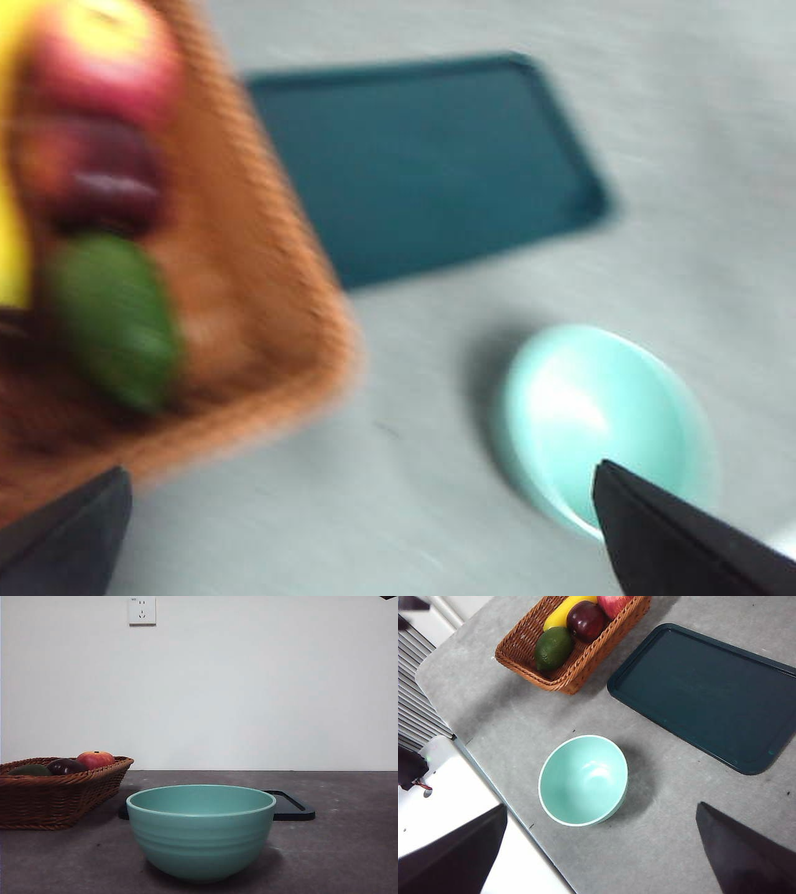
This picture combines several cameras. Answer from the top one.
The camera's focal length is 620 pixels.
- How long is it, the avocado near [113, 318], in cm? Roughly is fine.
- Looks like 9 centimeters.
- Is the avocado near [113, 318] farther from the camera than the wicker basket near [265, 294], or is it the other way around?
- The wicker basket, it's more distant.
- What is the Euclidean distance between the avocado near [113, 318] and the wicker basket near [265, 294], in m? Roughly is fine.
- Around 0.09 meters, point to point.
